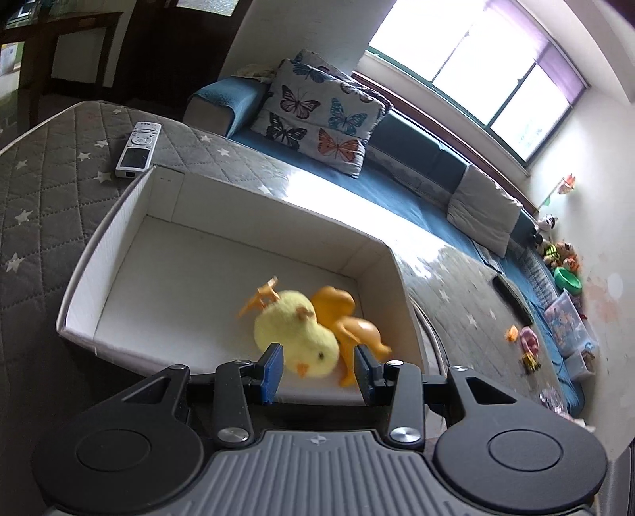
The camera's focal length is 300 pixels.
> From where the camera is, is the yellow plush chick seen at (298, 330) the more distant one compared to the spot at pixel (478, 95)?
no
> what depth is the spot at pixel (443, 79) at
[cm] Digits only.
200
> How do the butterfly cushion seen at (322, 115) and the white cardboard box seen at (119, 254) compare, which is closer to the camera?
white cardboard box
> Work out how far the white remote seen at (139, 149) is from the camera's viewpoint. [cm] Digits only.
33
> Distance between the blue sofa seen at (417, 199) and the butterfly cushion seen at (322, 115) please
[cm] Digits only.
80
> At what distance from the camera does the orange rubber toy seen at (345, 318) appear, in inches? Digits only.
11
